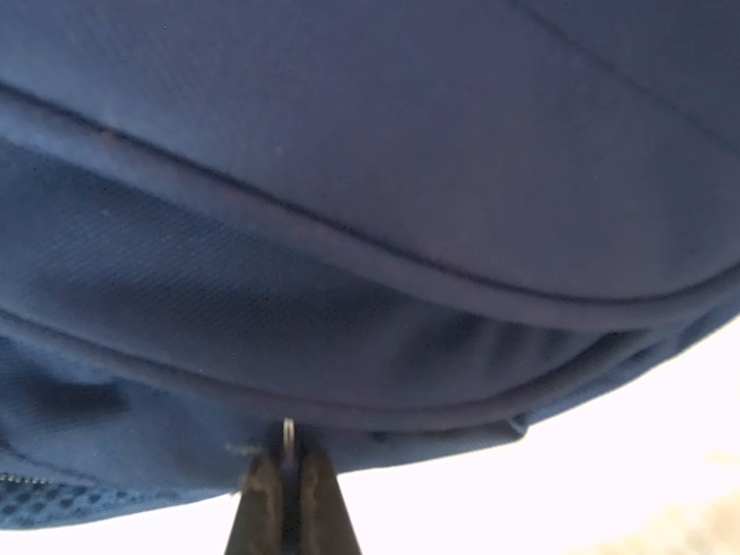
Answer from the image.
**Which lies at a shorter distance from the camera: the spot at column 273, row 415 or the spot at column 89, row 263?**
spot at column 89, row 263

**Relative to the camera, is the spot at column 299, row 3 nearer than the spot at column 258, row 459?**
yep

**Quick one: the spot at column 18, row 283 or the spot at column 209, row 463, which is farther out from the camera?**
spot at column 209, row 463

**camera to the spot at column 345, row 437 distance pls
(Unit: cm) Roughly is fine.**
10

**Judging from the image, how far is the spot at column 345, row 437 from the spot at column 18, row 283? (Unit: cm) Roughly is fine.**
7

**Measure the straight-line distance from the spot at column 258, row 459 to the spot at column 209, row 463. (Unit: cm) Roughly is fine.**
2

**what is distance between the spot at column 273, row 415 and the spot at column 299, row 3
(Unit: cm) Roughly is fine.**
7

